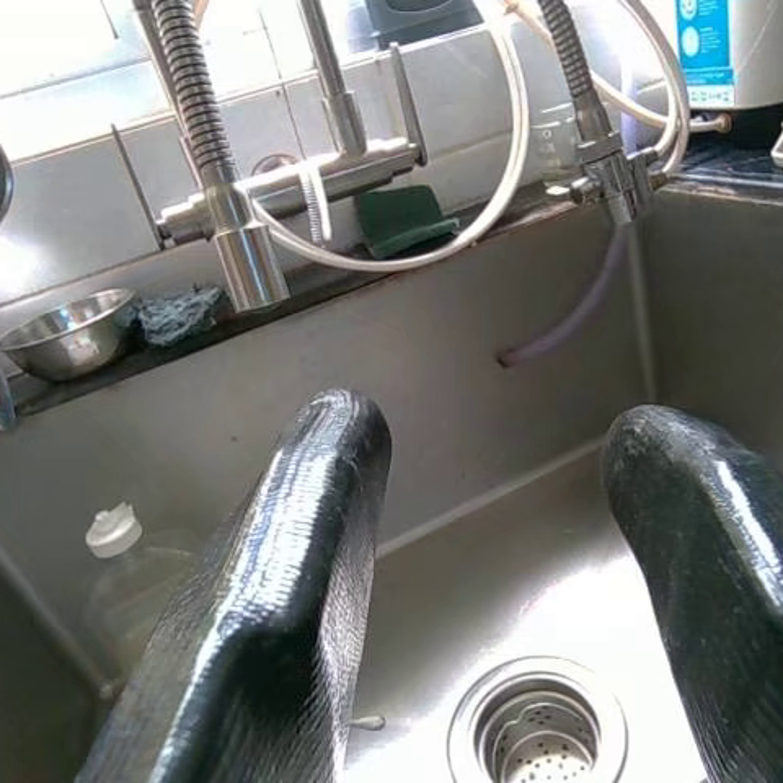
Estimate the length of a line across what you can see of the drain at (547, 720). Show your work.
Physical span ≈ 10.6 cm
Endpoints: (454, 720), (623, 720)
Span in pixels = 623 - 454 = 169 px
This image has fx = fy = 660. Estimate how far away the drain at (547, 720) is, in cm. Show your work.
Distance = focal length · physical span / span in pixels = 660 · 10.6 / 169 = 41.4 cm
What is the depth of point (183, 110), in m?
0.25
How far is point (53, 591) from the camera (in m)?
0.45
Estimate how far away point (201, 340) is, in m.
0.43
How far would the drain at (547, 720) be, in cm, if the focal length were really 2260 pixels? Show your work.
Distance = focal length · physical span / span in pixels = 2260 · 10.6 / 169 = 141.8 cm
